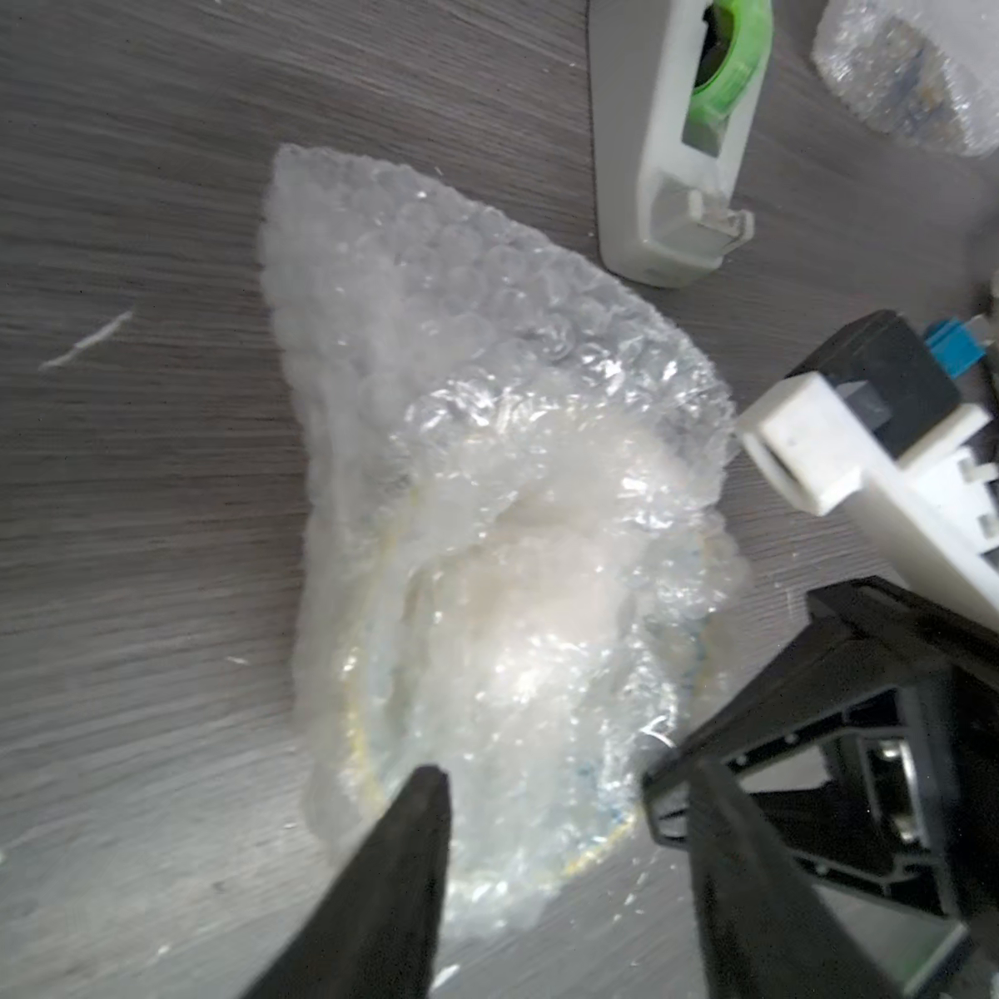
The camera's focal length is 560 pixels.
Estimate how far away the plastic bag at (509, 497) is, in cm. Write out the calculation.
Physical size ≈ 15.9 cm
Edges: (486, 207), (542, 908)
Apparent size = √((542 - 486)² + (908 - 207)²) = 703 px
Distance = focal length · physical size / apparent size = 560 · 15.9 / 703 = 12.7 cm
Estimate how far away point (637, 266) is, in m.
0.228
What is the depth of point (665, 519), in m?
0.136
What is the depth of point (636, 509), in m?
0.135
